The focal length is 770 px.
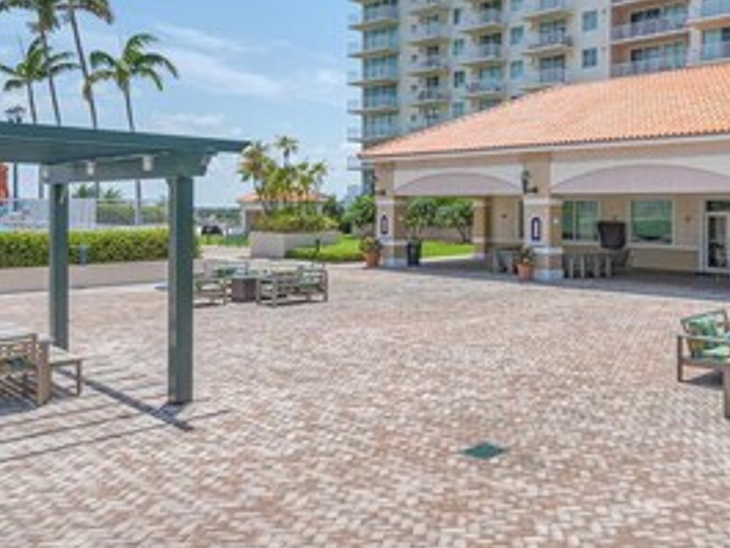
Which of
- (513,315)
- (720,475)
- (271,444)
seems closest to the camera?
(720,475)

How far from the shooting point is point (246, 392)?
1143 centimetres

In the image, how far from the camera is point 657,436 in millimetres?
8263

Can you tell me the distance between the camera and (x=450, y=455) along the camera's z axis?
8.15m

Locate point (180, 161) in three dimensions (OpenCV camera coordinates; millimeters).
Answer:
(-2289, -1514, 10700)

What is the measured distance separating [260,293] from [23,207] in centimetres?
1036

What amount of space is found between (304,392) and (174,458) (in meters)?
2.75

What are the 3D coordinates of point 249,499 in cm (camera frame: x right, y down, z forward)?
(-93, 198, 738)

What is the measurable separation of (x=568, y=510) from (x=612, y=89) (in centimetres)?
2394

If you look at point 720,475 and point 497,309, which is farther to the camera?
point 497,309

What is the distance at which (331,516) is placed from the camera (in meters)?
6.85

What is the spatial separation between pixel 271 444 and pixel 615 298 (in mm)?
13221

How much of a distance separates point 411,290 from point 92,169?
38.5 feet

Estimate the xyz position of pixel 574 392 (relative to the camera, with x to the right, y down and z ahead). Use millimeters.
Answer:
(2916, 1629, 10359)

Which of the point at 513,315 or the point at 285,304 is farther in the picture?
the point at 285,304

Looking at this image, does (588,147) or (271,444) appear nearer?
(271,444)

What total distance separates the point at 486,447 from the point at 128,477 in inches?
138

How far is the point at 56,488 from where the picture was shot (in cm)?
807

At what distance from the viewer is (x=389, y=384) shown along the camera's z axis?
11445mm

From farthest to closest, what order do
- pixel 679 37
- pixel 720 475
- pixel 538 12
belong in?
pixel 538 12
pixel 679 37
pixel 720 475

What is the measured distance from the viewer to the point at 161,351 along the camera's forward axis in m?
14.8

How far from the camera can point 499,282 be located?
24.5 m

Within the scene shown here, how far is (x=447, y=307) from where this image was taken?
19278 mm
